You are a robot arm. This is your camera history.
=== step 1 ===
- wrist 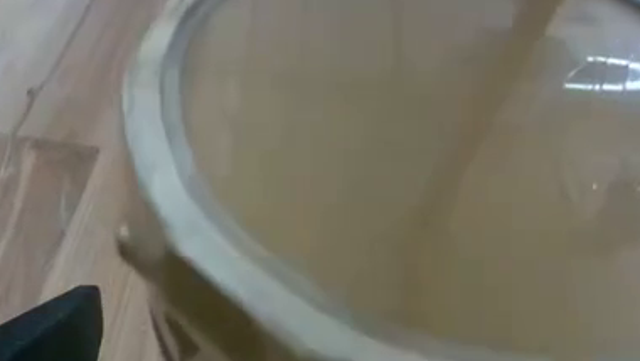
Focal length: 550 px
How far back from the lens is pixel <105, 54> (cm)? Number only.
22.2
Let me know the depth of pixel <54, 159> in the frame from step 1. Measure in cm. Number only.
18.1
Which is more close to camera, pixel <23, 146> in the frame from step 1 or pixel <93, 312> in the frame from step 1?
pixel <93, 312> in the frame from step 1
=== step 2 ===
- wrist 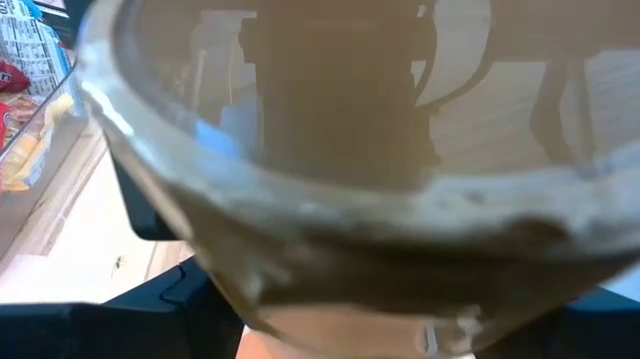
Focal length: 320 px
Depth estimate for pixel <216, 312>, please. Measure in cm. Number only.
6.8
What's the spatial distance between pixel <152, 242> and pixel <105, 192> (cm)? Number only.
7.8
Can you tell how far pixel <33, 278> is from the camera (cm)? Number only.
24.9
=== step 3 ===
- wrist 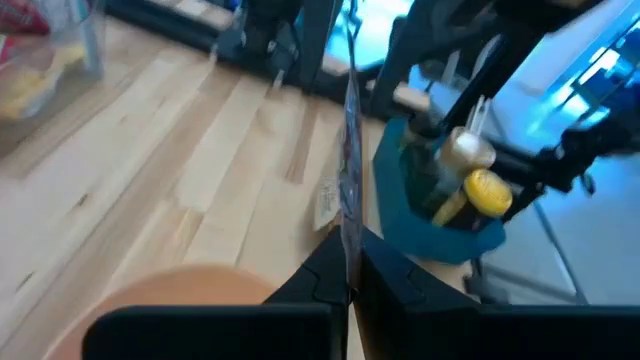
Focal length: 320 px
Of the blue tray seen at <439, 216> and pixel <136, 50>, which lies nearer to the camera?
blue tray seen at <439, 216>
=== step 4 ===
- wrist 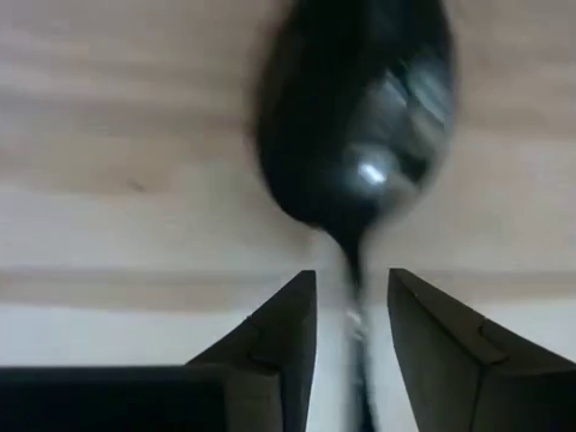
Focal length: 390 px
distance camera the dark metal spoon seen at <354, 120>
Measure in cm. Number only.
8.6
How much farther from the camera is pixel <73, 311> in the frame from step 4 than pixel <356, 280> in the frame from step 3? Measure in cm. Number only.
4.0
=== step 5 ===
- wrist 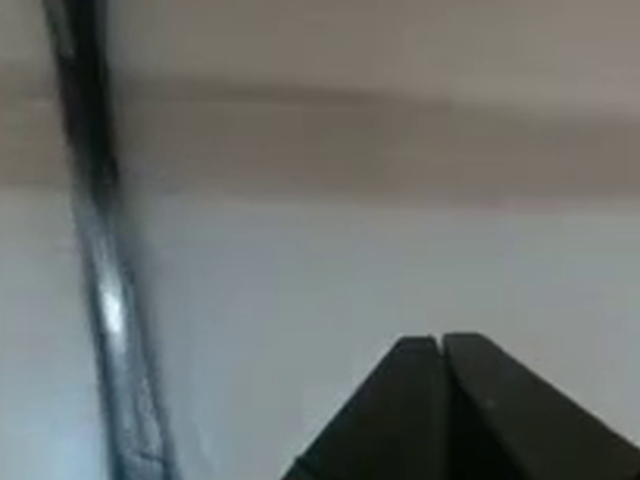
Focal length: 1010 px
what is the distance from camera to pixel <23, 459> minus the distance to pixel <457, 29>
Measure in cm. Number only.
3.0
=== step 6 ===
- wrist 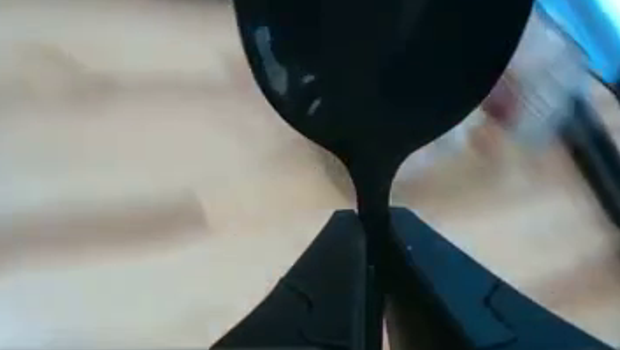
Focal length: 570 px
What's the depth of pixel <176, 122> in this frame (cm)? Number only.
42.0
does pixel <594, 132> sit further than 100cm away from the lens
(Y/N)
N
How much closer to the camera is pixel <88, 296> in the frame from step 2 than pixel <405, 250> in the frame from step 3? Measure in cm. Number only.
11.7
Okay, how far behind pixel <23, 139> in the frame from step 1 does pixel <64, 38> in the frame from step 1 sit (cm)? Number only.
4.2
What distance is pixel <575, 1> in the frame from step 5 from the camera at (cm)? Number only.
11.6
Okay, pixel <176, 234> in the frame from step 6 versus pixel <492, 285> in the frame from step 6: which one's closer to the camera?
pixel <492, 285> in the frame from step 6
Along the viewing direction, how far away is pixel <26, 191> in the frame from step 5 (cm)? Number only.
12.0
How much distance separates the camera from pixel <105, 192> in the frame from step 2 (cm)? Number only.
32.0
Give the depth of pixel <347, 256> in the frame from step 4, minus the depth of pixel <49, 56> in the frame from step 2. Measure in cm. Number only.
-19.9
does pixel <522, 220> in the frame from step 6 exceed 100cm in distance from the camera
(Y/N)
N
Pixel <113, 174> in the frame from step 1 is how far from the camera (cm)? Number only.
18.0
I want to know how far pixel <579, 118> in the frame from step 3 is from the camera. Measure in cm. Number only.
370.7
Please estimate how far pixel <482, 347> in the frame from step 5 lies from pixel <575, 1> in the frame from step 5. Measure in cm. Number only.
4.3
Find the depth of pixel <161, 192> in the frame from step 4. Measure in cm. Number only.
10.6
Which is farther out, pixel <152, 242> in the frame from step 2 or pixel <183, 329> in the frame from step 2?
pixel <152, 242> in the frame from step 2
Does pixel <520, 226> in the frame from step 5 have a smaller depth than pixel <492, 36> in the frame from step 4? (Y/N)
N
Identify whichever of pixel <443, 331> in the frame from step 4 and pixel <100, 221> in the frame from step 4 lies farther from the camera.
pixel <100, 221> in the frame from step 4
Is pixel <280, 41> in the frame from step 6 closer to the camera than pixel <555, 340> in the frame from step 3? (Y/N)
N
